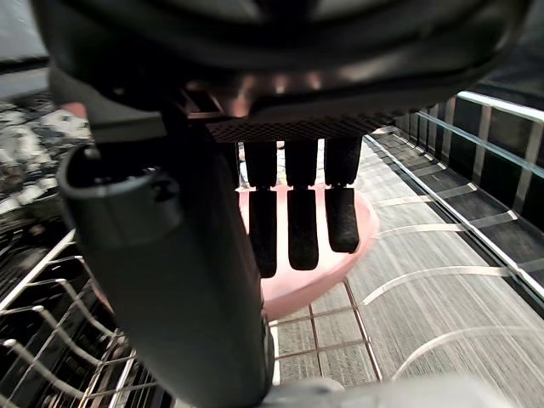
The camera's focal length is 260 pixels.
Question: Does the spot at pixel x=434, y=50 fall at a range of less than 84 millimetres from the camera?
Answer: Yes.

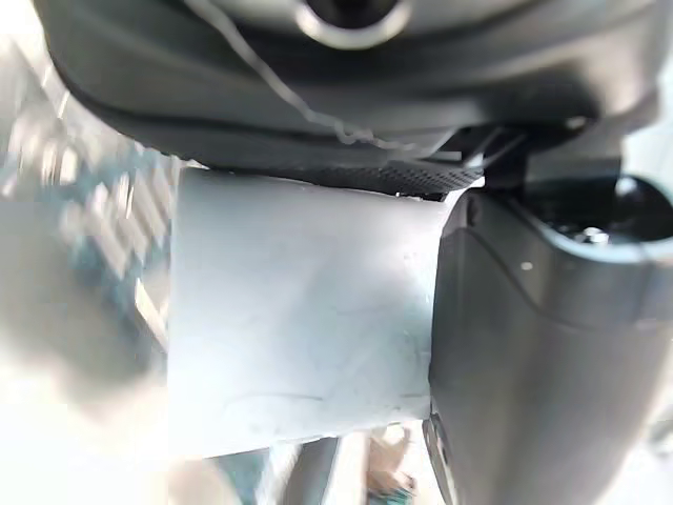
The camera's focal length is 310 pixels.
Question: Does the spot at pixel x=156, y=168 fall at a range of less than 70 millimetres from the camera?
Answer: No.

